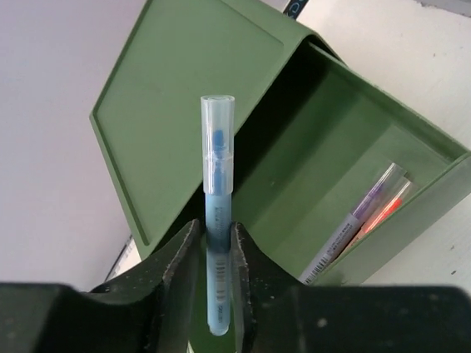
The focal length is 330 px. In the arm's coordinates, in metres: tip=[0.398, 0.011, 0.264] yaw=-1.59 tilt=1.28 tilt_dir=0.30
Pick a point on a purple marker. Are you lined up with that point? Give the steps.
Purple marker: pixel (366, 206)
Going straight down, the gripper lands at: (322, 246)
Gap right in the image: about 0.032 m
Gap up in the image: about 0.022 m
Image right, in the arm's axes = (cos(yaw), sin(yaw)) = (cos(-1.59), sin(-1.59)) = (-0.019, -1.000)
Image up, in the arm's axes = (-sin(yaw), cos(yaw)) = (1.000, -0.019)
Move = gap right * image right + gap up * image up = 0.032 * (-0.019, -1.000) + 0.022 * (1.000, -0.019) = (0.021, -0.032) m
New position = tip + move = (0.398, 0.011) + (0.021, -0.032) = (0.419, -0.021) m
Length of the move = sqrt(0.021^2 + (-0.032)^2) = 0.038 m
Lined up (within 0.02 m)? 0.038 >= 0.02, so no
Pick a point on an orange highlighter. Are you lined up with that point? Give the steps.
Orange highlighter: pixel (405, 187)
Going straight down, the gripper lands at: (322, 246)
Gap right in the image: about 0.052 m
Gap up in the image: about 0.030 m
Image right, in the arm's axes = (cos(yaw), sin(yaw)) = (cos(-1.59), sin(-1.59)) = (-0.019, -1.000)
Image up, in the arm's axes = (-sin(yaw), cos(yaw)) = (1.000, -0.019)
Move = gap right * image right + gap up * image up = 0.052 * (-0.019, -1.000) + 0.030 * (1.000, -0.019) = (0.029, -0.053) m
New position = tip + move = (0.398, 0.011) + (0.029, -0.053) = (0.427, -0.042) m
Length of the move = sqrt(0.029^2 + (-0.053)^2) = 0.060 m
Lined up (within 0.02 m)? 0.060 >= 0.02, so no
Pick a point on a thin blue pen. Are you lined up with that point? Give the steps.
Thin blue pen: pixel (216, 106)
Going straight down, the gripper lands at: (322, 246)
Gap right in the image: about 0.033 m, after correcting for the viewing angle (in raw pixels, the point is left of the landing spot)
Gap up in the image: about 0.037 m
Image right, in the arm's axes = (cos(yaw), sin(yaw)) = (cos(-1.59), sin(-1.59)) = (-0.019, -1.000)
Image up, in the arm's axes = (-sin(yaw), cos(yaw)) = (1.000, -0.019)
Move = gap right * image right + gap up * image up = 0.033 * (-0.019, -1.000) + 0.037 * (1.000, -0.019) = (0.036, -0.034) m
New position = tip + move = (0.398, 0.011) + (0.036, -0.034) = (0.434, -0.023) m
Length of the move = sqrt(0.036^2 + (-0.034)^2) = 0.050 m
Lined up (within 0.02 m)? 0.050 >= 0.02, so no
